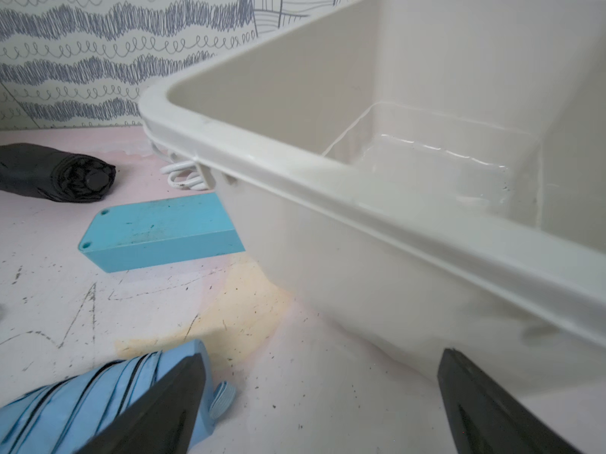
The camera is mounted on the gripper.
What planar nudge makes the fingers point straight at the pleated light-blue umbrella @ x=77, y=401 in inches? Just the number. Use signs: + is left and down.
[5.0, 1.9]
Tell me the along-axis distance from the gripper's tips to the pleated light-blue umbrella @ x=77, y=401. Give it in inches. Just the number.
0.6
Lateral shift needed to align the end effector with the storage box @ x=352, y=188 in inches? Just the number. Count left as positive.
-0.3
